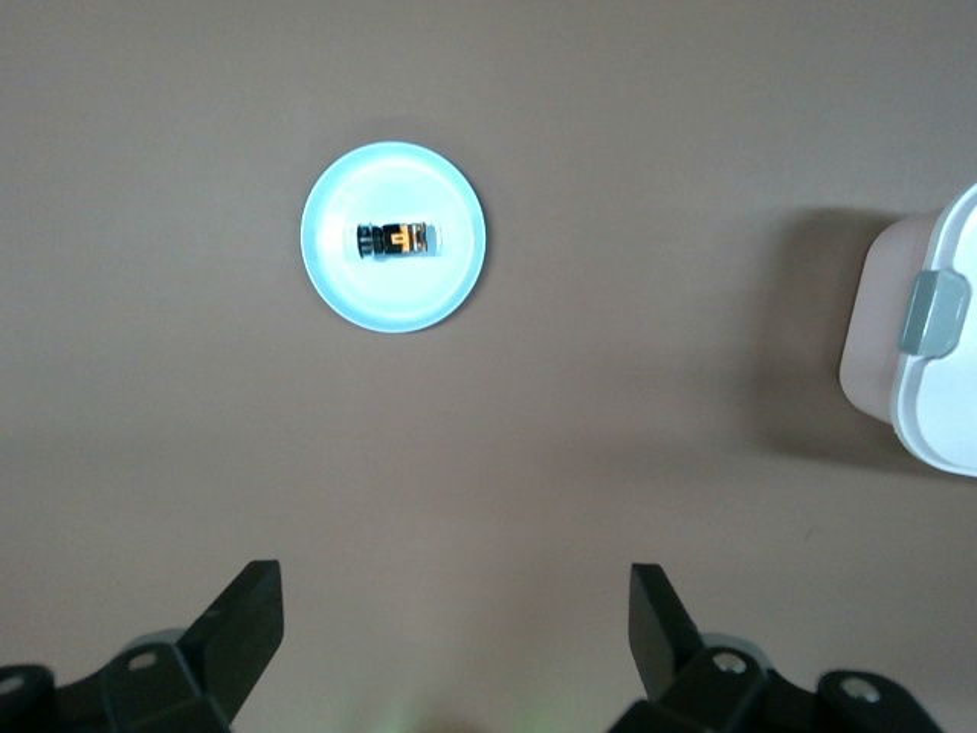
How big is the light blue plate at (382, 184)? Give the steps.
True size ~ 18.4 cm
Edge pixels: (393, 142), (393, 332)
Apparent size = 332 - 142 = 190 px
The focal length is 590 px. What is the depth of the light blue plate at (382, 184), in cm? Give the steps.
Depth = focal length * true size / apparent size = 590 * 18.4 / 190 = 57.1 cm
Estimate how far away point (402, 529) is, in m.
0.64
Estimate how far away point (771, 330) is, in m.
0.60
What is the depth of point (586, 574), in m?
0.64
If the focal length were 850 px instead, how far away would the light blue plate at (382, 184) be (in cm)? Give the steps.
Depth = focal length * true size / apparent size = 850 * 18.4 / 190 = 82.3 cm
